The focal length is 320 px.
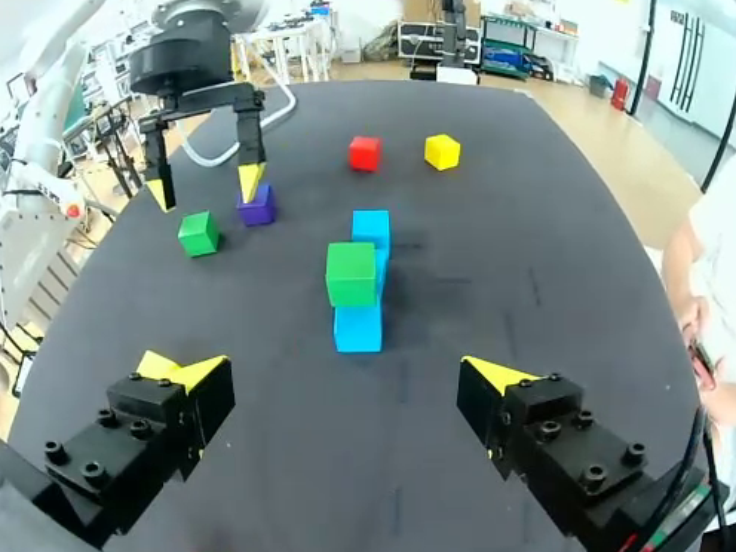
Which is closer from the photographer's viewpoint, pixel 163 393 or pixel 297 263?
pixel 163 393

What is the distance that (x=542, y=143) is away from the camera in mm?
405

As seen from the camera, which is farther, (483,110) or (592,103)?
(592,103)

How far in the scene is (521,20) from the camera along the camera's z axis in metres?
2.785

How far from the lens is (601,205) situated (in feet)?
1.022

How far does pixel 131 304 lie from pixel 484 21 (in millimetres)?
4325

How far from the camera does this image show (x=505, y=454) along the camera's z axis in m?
0.069

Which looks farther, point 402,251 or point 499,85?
point 499,85

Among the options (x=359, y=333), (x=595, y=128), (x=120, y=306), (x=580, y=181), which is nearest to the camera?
(x=359, y=333)

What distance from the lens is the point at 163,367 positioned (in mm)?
171

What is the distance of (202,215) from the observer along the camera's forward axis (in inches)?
10.56

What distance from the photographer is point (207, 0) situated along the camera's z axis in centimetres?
16.7

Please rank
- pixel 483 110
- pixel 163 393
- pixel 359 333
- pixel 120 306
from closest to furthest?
pixel 163 393 < pixel 359 333 < pixel 120 306 < pixel 483 110

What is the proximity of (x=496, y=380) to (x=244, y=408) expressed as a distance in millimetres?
171

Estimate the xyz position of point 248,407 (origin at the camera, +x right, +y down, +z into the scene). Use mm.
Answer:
(-79, 90, 189)

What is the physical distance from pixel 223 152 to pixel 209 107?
20.4 cm

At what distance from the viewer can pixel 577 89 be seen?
10.164ft

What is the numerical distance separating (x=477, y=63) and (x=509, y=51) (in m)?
0.561

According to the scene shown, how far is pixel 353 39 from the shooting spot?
10.311 ft

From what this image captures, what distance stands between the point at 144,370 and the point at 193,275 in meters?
0.115

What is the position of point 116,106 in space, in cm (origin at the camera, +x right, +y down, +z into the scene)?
(-107.4, -70.2, 86.4)

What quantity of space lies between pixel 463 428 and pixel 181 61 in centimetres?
31.8

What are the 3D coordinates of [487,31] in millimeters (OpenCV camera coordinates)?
(1581, -3072, 2892)
